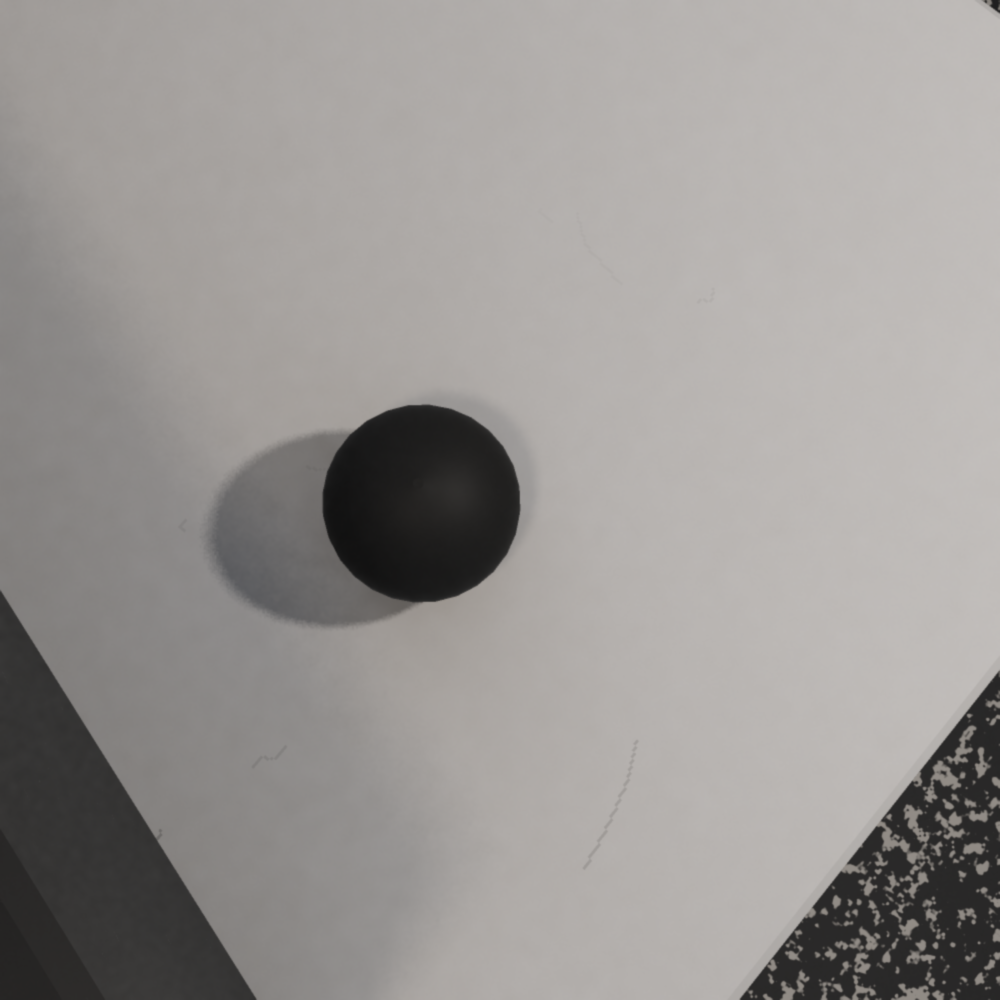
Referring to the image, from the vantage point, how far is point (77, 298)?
1.612 ft

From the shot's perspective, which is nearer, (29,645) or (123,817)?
(123,817)

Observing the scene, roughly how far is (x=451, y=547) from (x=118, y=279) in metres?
0.103

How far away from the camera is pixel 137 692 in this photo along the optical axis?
1.559 ft

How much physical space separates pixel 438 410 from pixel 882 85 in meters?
0.128

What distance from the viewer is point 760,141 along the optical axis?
498 mm

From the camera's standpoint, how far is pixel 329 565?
0.480 meters

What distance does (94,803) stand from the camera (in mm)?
410

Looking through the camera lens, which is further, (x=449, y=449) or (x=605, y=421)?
(x=605, y=421)

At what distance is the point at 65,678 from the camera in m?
0.476

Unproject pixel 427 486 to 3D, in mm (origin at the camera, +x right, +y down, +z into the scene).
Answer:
(-14, -3, 443)

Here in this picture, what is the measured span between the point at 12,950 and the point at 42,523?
8.8 centimetres

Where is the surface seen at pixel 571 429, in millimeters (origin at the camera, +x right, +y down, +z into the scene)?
(15, -15, 486)

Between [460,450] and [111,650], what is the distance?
0.290 ft

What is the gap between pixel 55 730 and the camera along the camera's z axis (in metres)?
0.421

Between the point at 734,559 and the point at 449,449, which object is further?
the point at 734,559

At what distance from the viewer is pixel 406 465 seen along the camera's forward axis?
1.457 feet
